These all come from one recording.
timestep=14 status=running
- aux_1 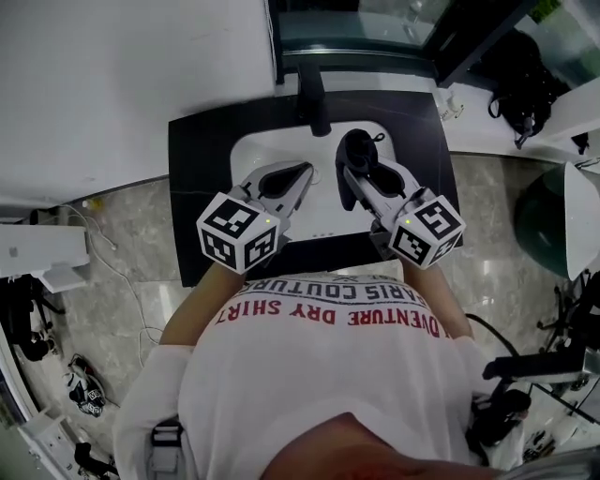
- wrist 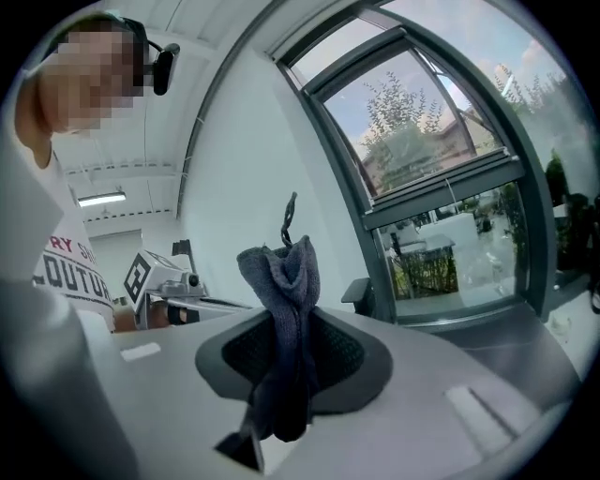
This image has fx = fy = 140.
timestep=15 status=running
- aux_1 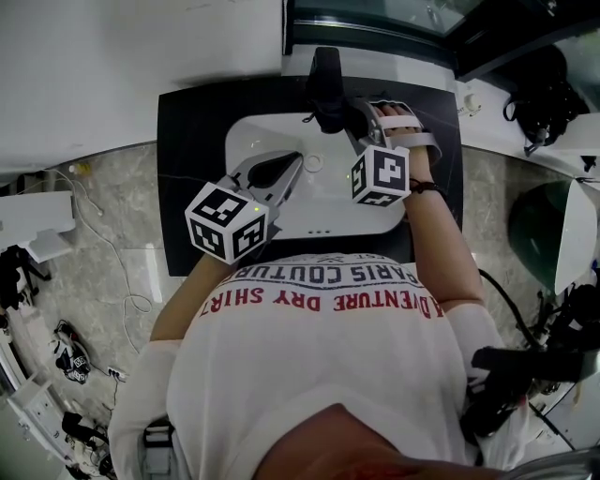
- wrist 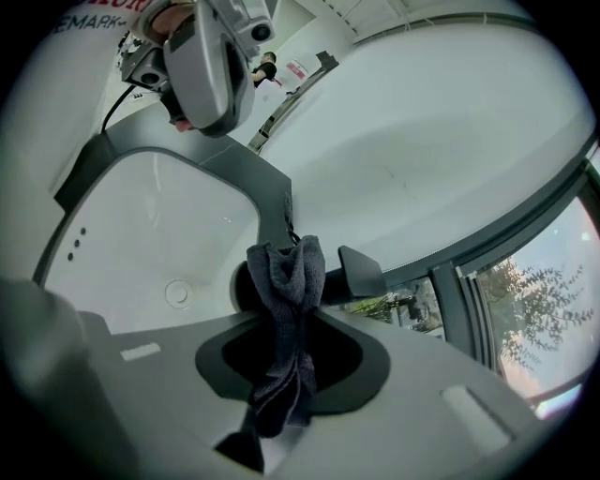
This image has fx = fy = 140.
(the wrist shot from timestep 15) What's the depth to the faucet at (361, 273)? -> 4.5 inches
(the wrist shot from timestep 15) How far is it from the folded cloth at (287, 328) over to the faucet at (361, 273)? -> 2.9 inches
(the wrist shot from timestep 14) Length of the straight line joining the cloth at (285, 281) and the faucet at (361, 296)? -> 7.8 inches
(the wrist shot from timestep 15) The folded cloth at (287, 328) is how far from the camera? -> 3.4 inches
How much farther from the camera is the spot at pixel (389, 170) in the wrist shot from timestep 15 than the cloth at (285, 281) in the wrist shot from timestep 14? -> 6.3 inches
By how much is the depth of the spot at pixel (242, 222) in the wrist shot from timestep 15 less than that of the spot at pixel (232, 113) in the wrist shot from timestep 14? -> 17.4 inches
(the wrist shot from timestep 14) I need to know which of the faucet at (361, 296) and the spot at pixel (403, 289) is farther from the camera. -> the spot at pixel (403, 289)
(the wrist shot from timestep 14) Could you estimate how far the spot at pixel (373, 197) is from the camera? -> 21.6 inches
